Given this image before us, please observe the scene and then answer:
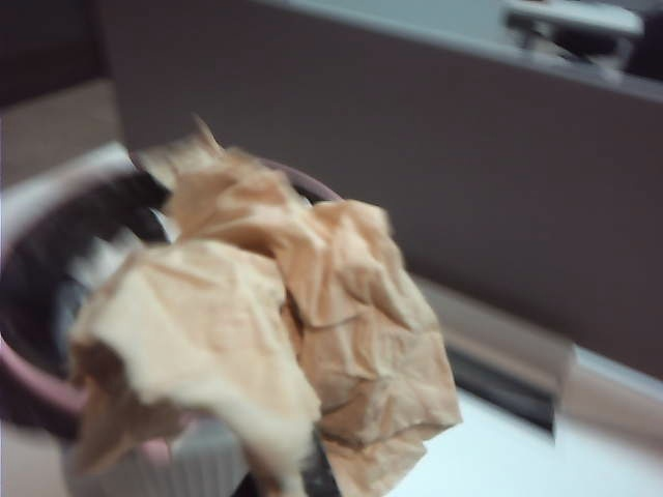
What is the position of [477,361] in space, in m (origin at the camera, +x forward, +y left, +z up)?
(0.622, -0.184, -0.151)

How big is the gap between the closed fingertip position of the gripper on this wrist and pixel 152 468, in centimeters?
21.1

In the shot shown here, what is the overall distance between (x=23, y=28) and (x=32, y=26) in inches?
2.34

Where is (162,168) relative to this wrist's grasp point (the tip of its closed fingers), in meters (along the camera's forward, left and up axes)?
(0.286, 0.133, 0.101)

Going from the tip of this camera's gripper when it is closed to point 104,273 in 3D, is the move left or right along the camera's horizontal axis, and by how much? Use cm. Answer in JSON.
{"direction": "left", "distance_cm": 15.9}

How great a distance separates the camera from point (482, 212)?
1.902 feet

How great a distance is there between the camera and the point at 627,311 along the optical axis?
1.846 ft

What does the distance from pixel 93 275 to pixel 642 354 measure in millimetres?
614

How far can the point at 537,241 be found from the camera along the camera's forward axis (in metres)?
0.567

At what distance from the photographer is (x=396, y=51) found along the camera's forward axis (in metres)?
0.525

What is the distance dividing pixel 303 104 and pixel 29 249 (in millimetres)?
387

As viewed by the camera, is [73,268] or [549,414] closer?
[73,268]

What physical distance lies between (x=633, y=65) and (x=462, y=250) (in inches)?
89.22

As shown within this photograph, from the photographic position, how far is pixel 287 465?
8.1cm

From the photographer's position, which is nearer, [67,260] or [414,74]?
[67,260]

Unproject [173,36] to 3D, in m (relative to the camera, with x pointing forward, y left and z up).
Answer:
(0.655, 0.227, 0.291)

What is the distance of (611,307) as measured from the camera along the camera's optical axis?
1.865 ft

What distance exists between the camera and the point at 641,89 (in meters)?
0.445

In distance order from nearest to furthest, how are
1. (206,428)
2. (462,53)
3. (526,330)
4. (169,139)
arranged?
1. (206,428)
2. (462,53)
3. (526,330)
4. (169,139)

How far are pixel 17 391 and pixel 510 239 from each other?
51.5 cm

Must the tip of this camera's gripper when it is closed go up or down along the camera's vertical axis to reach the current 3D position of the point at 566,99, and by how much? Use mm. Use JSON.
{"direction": "up", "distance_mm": 184}

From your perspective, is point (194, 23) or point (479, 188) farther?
point (194, 23)

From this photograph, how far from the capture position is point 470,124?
529 millimetres

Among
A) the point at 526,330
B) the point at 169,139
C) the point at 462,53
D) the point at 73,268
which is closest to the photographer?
the point at 73,268

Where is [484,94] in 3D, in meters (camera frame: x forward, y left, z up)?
(0.506, -0.157, 0.163)

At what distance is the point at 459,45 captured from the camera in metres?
0.498

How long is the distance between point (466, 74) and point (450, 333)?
341 millimetres
